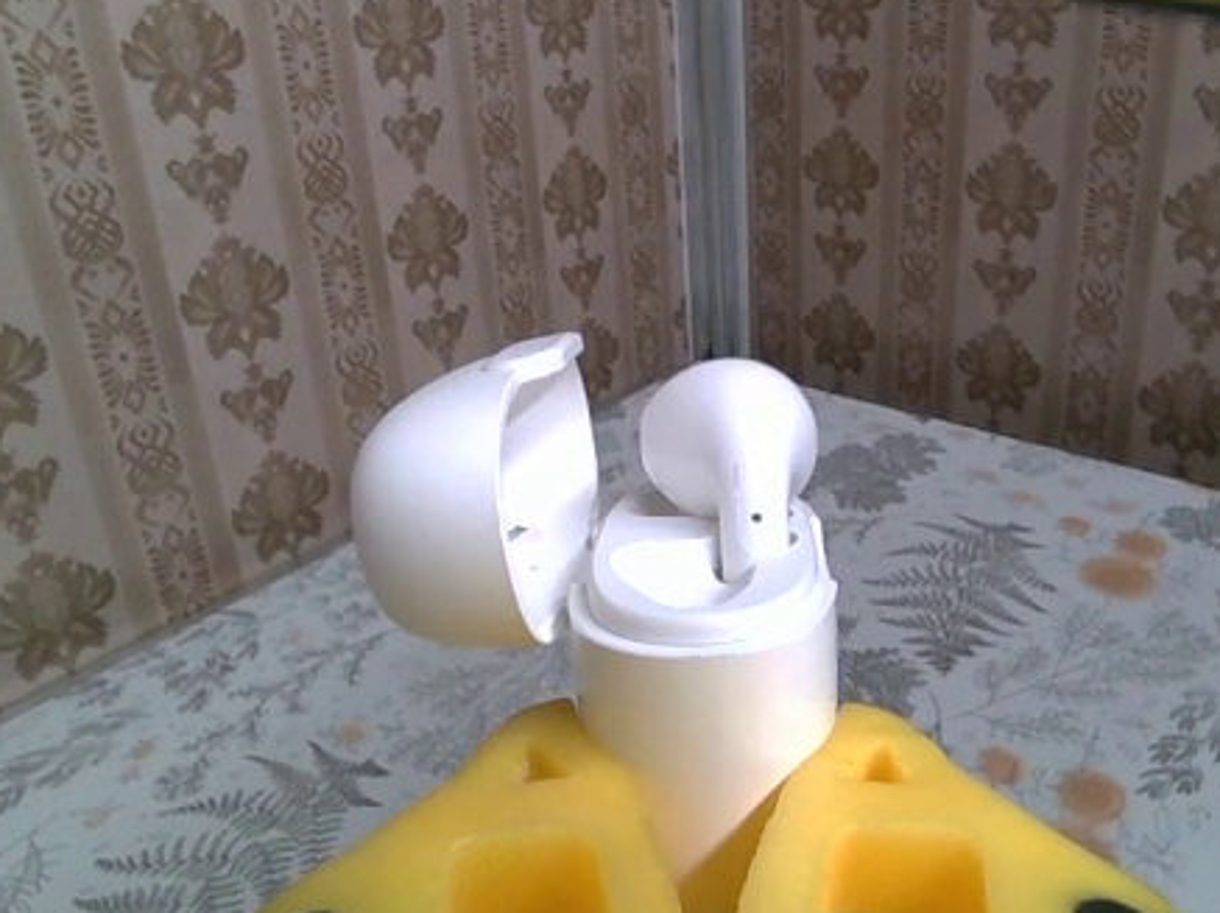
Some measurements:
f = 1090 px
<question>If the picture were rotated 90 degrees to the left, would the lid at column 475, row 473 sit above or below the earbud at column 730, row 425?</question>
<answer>below</answer>
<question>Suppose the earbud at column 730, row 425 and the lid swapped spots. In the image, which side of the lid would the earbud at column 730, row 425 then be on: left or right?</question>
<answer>left</answer>
